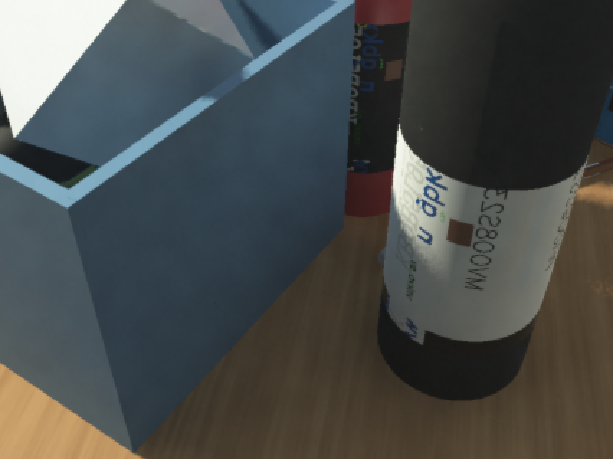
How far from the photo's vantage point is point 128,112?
36.9cm

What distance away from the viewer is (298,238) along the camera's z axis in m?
0.464

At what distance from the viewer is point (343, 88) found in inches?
16.98

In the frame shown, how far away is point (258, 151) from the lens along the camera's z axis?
0.380 m

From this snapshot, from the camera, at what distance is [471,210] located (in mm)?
325

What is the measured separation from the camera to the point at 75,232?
29.2 centimetres

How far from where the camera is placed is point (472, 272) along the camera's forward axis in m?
0.350

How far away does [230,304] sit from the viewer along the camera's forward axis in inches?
16.70
